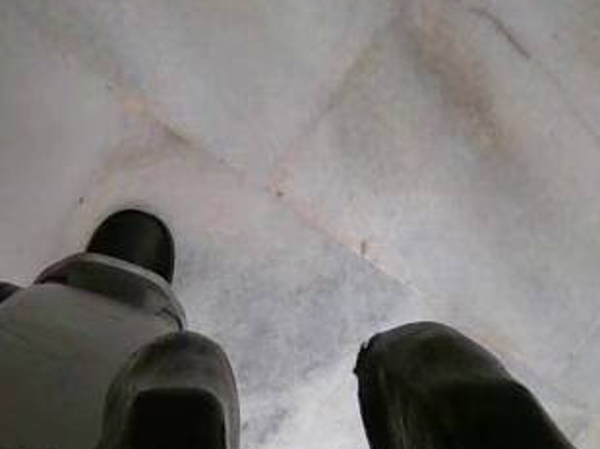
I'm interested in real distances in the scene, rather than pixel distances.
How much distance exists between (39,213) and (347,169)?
0.807ft

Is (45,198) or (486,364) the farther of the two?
(45,198)

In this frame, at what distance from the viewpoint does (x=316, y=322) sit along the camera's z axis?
0.634 m

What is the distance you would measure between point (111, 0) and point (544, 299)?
41.9 centimetres

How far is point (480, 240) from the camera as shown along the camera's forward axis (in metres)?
0.654

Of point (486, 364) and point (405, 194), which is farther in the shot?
point (405, 194)

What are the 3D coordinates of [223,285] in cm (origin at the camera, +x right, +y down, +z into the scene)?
(-6.2, 4.9, 62.0)

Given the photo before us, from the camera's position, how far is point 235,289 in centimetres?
62.2

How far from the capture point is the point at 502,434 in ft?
0.235

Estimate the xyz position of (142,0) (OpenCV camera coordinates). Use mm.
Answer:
(-122, -171, 599)

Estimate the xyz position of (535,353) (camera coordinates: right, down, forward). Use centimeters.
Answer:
(19.0, 10.7, 66.6)

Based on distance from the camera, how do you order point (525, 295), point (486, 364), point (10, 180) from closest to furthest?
point (486, 364) → point (10, 180) → point (525, 295)

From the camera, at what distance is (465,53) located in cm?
64.4

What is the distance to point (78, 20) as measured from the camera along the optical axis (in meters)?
0.593

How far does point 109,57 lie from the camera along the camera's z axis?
59.9cm

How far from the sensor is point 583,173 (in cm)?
66.7

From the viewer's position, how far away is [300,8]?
620 mm

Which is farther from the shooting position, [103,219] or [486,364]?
[103,219]

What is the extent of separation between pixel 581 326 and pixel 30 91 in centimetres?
48.3

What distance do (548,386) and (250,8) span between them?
1.277 feet

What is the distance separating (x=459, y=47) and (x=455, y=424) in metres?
0.601

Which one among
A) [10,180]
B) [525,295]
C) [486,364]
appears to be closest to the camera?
[486,364]
